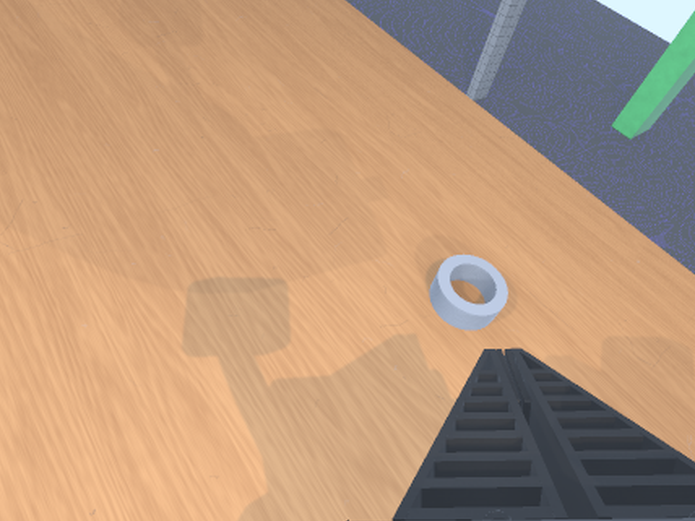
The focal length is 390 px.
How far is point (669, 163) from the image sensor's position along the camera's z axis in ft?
5.951

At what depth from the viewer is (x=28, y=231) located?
0.254 m

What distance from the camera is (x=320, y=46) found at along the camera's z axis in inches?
17.69

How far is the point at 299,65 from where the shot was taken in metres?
0.415

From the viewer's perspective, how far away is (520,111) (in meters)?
1.893

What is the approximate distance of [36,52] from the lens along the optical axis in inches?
14.21

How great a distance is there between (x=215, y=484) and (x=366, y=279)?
0.438ft

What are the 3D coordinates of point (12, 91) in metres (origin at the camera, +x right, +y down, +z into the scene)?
(-0.226, -0.118, 0.327)

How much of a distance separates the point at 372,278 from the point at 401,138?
6.55 inches

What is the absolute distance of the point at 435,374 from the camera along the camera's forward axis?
8.68 inches

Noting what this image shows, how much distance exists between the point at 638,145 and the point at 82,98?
2420mm

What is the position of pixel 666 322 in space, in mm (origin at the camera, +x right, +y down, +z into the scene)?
(250, 48, 262)

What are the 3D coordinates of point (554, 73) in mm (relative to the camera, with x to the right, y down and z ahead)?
(1325, -1169, 2268)

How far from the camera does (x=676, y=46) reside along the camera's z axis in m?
1.596

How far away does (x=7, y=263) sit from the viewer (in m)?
0.240
